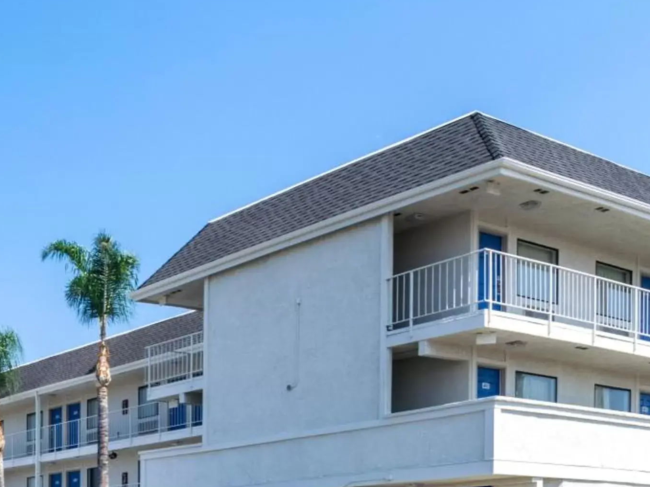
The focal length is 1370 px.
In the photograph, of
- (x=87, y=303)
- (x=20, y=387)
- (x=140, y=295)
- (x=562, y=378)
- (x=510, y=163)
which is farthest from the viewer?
(x=20, y=387)

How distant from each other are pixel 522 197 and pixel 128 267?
20605 mm

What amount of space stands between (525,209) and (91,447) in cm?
2569

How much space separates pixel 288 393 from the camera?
3197 cm

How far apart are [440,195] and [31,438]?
31.1 metres

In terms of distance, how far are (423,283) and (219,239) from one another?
25.4 ft

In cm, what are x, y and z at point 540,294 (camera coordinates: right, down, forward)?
(463, 110, 2990)

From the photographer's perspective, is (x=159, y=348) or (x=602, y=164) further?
(x=159, y=348)

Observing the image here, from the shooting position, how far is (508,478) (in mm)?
26462

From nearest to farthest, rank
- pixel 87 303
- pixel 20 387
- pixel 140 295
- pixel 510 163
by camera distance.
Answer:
1. pixel 510 163
2. pixel 140 295
3. pixel 87 303
4. pixel 20 387

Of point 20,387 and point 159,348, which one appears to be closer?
point 159,348

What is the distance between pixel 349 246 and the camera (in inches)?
1209

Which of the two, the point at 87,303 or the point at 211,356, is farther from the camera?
the point at 87,303

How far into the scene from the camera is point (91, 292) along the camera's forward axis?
45.5 metres

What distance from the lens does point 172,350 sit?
4288 cm

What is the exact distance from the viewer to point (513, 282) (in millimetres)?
28838

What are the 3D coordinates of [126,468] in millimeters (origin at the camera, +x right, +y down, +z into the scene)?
(-7119, 8086, 48903)

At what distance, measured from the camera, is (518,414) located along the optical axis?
26.1 meters

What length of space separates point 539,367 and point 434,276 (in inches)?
136

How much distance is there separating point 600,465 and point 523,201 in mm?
5644

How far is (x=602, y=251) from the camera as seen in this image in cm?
3285

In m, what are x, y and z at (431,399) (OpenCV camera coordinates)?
(2.30, 3.39, 30.03)

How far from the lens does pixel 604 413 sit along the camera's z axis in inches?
1083
